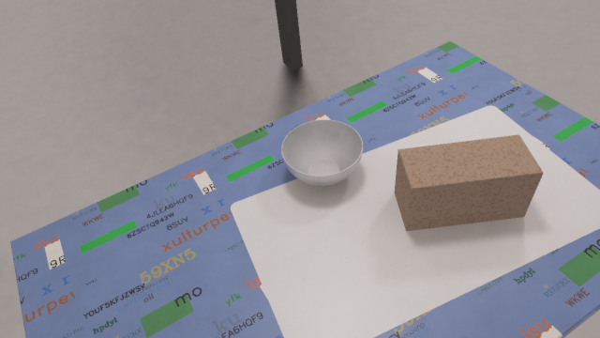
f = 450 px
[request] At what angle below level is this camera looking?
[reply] 46 deg
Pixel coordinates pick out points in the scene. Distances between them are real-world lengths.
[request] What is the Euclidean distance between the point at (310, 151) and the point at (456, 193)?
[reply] 282 mm
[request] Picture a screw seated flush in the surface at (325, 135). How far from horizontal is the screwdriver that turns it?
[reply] 30 deg
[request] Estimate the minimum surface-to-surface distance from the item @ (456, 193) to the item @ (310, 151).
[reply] 62 mm
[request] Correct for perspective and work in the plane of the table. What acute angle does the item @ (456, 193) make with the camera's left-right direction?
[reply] 5 deg
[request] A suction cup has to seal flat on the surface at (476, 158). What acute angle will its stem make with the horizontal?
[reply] 90 deg
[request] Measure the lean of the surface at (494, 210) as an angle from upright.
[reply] 0 deg
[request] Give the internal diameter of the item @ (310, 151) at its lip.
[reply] 136 mm
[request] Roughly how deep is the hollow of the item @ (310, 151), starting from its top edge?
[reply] 61 mm
